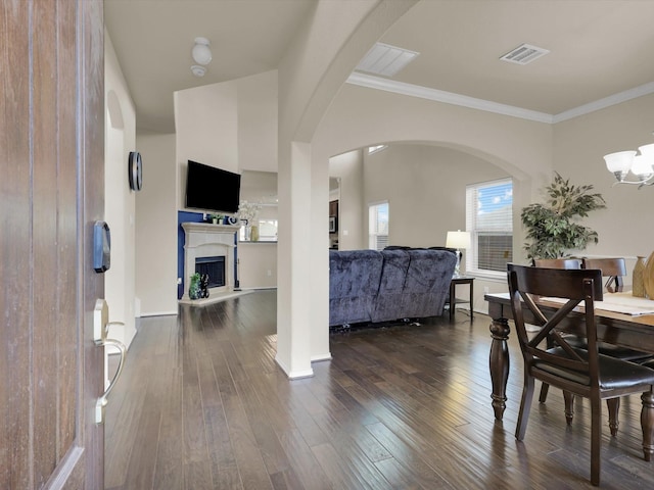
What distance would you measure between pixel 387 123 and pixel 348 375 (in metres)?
2.55

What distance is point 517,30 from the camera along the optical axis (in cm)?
286

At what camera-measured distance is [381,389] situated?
106 inches

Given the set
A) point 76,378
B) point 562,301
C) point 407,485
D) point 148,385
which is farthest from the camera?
point 148,385

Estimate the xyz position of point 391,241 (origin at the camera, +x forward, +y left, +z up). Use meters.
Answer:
(7.80, -1.43, 0.08)

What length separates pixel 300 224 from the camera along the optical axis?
117 inches

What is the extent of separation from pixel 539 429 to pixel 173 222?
16.1ft

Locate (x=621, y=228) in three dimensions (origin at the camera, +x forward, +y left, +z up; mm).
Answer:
(4102, -3422, 196)

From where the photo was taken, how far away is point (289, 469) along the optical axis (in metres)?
1.77

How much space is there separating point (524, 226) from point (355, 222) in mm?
5007

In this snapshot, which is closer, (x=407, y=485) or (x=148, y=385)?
(x=407, y=485)

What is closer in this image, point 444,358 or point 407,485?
point 407,485

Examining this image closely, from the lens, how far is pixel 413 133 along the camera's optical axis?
12.7ft

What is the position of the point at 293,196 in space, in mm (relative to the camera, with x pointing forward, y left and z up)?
(2945, 277, 405)

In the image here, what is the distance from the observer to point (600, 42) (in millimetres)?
3031

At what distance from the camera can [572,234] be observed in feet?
13.7

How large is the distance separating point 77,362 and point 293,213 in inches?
95.3

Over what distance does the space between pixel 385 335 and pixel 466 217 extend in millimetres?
2819

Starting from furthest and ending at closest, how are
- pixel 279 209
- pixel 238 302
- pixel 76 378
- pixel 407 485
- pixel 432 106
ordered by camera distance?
pixel 238 302
pixel 432 106
pixel 279 209
pixel 407 485
pixel 76 378

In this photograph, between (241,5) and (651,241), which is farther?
(651,241)

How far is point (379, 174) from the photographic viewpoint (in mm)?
8320

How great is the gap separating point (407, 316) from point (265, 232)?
16.3ft

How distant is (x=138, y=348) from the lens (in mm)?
3645
